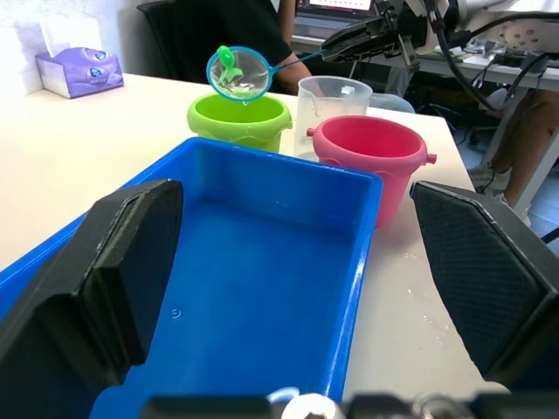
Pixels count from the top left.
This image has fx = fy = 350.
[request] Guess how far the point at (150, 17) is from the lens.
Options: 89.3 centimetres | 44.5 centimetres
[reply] 89.3 centimetres
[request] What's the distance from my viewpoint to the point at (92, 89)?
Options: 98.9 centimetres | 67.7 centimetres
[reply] 67.7 centimetres
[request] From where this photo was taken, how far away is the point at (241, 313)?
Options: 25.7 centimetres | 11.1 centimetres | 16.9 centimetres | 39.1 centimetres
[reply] 25.7 centimetres
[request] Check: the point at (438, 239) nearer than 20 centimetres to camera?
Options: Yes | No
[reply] Yes
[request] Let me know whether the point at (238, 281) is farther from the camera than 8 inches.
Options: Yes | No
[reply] Yes
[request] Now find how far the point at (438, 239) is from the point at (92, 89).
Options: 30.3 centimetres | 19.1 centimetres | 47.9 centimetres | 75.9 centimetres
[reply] 75.9 centimetres
